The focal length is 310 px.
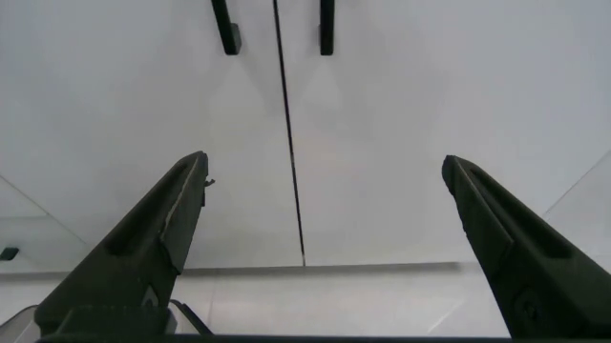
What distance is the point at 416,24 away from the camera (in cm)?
23.9

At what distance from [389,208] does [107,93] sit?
0.353 m

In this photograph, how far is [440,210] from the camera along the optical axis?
1.387ft

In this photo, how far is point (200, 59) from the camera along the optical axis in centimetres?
26.4

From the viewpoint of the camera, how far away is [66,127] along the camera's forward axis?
1.118 ft

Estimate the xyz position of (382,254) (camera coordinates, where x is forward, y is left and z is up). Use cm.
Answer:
(53.3, -13.3, -14.6)

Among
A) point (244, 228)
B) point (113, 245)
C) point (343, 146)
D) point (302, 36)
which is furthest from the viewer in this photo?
point (244, 228)

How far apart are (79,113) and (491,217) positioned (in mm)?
378

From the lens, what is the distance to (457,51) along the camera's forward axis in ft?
0.835

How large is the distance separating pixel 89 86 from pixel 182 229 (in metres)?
0.276

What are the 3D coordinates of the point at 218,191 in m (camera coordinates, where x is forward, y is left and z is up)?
(0.408, 0.112, -0.028)

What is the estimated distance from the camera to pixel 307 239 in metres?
0.497

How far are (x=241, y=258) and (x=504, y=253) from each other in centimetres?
53.1

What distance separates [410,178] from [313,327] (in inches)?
14.32

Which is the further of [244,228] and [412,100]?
[244,228]

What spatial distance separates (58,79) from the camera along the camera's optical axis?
0.292 meters

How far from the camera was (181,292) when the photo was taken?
2.068 feet

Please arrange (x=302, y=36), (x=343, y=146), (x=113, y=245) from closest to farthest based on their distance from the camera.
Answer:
1. (x=113, y=245)
2. (x=302, y=36)
3. (x=343, y=146)

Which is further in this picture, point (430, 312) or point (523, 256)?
point (430, 312)

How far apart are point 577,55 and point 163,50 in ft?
1.125

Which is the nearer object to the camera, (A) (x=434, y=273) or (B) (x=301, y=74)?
(B) (x=301, y=74)

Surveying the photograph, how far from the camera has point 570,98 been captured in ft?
0.939

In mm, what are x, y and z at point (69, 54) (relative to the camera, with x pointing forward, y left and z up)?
(271, 205, 101)
